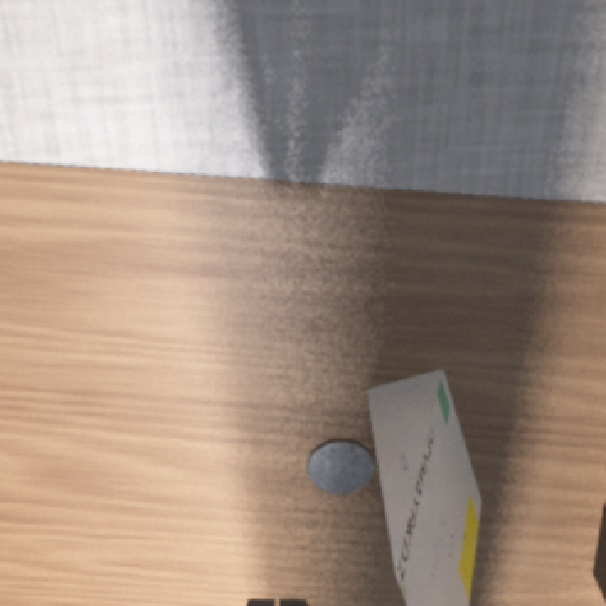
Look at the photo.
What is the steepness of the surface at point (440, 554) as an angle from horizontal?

72°

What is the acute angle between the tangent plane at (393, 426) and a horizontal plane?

90°

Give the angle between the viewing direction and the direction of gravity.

27°

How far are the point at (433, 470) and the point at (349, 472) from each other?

2 in

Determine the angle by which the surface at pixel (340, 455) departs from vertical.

90°

